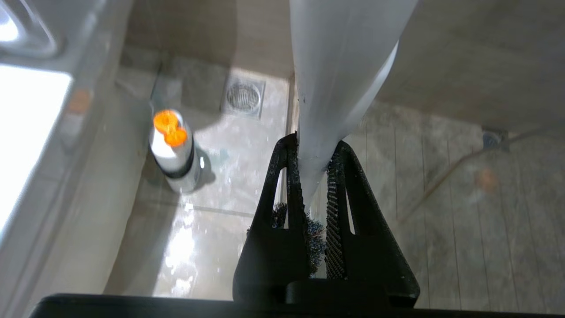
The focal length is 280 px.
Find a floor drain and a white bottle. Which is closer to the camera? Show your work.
Floor drain: at (242, 100), depth ≈ 70.7 cm
White bottle: at (171, 140), depth ≈ 36.9 cm
Comparison: 36.9 < 70.7
Closer to the camera: white bottle
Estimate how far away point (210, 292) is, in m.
0.559
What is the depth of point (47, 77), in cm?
21.2
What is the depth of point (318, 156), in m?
0.106
